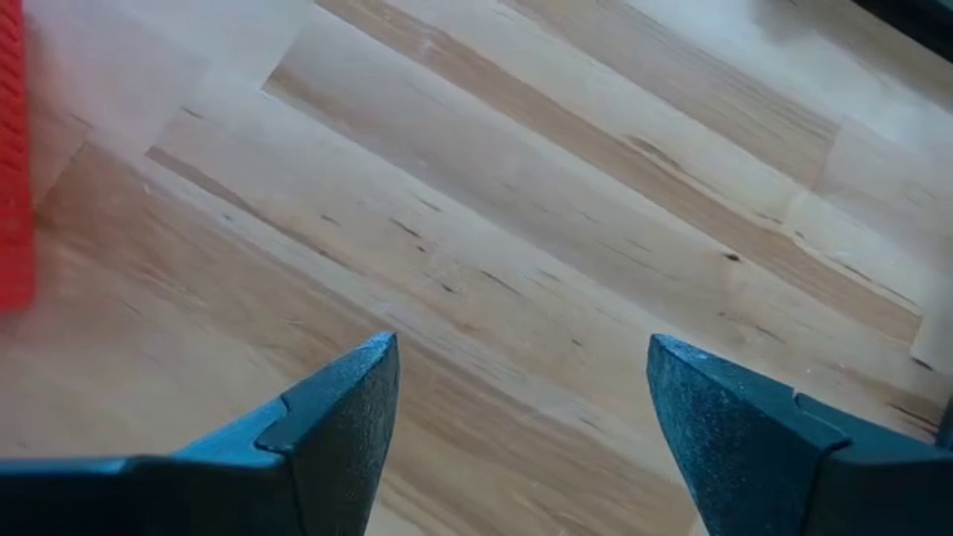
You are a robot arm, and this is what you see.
How far apart sideways are the gripper tips and the red basket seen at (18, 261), and in what direction in centimetres?
Answer:
left by 17.6 centimetres
Along the approach axis, how far is the red basket ahead of the jaws in centimetres?
Answer:
6.3 centimetres
